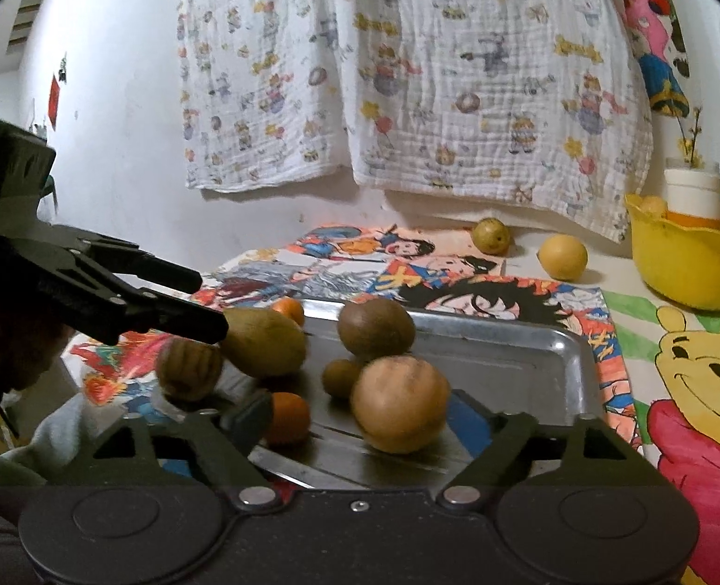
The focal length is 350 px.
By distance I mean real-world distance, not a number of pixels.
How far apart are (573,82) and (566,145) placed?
95 mm

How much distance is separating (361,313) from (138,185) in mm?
1130

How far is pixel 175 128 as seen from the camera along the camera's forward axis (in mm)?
796

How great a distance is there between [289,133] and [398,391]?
599 mm

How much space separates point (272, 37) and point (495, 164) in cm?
50.5

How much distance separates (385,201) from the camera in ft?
1.878

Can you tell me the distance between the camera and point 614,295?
0.318 m

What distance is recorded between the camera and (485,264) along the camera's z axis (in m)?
0.449

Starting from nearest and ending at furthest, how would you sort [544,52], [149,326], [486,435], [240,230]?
[486,435] → [149,326] → [544,52] → [240,230]

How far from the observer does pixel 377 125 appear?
1.589ft

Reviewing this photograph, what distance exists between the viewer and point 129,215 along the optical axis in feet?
3.558

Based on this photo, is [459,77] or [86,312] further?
[459,77]

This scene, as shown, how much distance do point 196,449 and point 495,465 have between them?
67mm

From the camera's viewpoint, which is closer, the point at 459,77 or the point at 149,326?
the point at 149,326

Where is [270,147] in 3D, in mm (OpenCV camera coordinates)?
(-183, -300, 657)

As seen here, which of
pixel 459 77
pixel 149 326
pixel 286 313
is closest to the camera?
pixel 149 326

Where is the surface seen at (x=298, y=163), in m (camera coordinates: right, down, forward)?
(-0.115, -0.243, 0.617)

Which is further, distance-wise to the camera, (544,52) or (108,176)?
(108,176)

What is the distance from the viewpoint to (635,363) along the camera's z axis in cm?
20.7

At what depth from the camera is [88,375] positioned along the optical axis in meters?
0.255

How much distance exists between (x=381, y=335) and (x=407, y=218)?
38.7 cm

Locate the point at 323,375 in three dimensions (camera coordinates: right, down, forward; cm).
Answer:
(-2.4, 5.5, 22.8)

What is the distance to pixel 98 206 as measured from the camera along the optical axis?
1.203 meters
